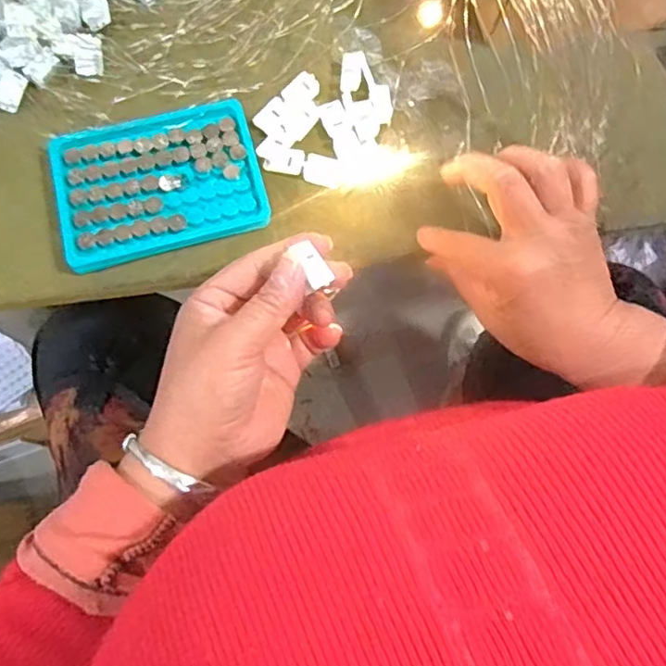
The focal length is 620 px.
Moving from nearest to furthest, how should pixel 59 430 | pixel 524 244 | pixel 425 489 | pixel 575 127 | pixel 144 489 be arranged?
1. pixel 425 489
2. pixel 144 489
3. pixel 524 244
4. pixel 575 127
5. pixel 59 430

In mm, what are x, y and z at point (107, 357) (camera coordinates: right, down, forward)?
(-184, 18, 508)

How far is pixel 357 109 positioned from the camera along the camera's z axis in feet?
1.441

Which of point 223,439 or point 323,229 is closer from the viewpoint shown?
point 223,439

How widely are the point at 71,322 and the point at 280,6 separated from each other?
0.301 m

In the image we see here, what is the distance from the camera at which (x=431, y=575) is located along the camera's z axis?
0.202m

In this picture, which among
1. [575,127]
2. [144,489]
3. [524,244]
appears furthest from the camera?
[575,127]

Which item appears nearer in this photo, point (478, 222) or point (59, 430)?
point (478, 222)

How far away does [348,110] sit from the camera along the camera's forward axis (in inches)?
17.29

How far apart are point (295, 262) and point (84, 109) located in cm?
21.2

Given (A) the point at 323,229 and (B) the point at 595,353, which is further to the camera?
(A) the point at 323,229

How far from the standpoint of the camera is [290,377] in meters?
0.376

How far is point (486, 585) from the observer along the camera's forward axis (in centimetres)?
19.7

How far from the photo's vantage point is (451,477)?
234mm

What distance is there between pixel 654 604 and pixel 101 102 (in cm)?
41.6

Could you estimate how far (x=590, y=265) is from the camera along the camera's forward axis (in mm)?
376

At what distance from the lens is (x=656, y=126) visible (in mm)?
455

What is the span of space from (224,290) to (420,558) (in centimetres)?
18.9

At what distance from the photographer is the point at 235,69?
43.4 cm

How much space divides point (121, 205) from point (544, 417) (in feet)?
0.942

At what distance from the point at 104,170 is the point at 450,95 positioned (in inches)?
10.01

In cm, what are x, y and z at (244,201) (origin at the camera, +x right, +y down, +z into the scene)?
(-5.9, -8.8, 40.6)

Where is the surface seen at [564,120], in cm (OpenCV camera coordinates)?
(15.0, -13.8, 39.8)
